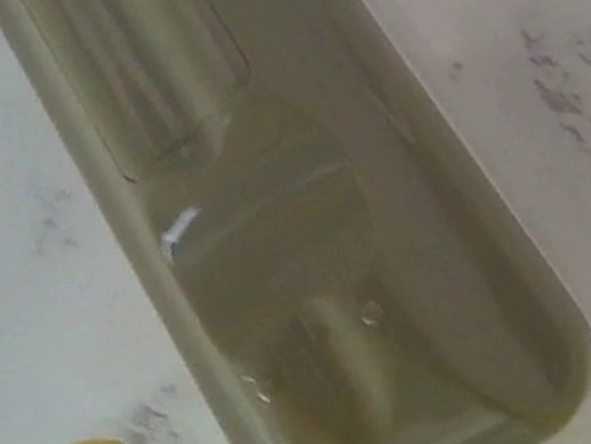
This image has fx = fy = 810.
I need to know: is the point at (551, 127) nearer the camera than the point at (174, 412) is?
yes
Please report the distance between the lens and the point at (178, 197).
approximately 4.3 inches
What's the distance between the point at (174, 412) and the point at (571, 195)?
approximately 2.9 inches
What's the distance from my viewpoint to the point at (442, 179)?
approximately 3.8 inches
What is the distance between the camera and the point at (211, 254)?
approximately 4.2 inches
